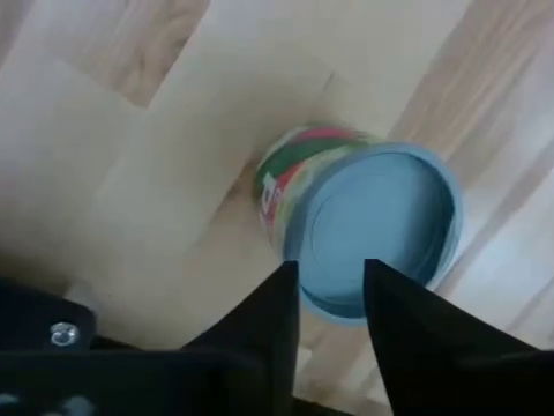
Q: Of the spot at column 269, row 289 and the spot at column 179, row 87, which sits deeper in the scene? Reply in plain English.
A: Of the spot at column 269, row 289 and the spot at column 179, row 87, the one with the larger depth is the spot at column 179, row 87.
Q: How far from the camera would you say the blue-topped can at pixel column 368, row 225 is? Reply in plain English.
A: The blue-topped can at pixel column 368, row 225 lies at roughly 4.8 in from the camera.
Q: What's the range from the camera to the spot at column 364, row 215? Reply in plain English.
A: The camera is separated from the spot at column 364, row 215 by 4.7 in.
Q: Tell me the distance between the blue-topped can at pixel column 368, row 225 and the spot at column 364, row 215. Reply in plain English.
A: The straight-line distance between the blue-topped can at pixel column 368, row 225 and the spot at column 364, row 215 is 0.2 in.
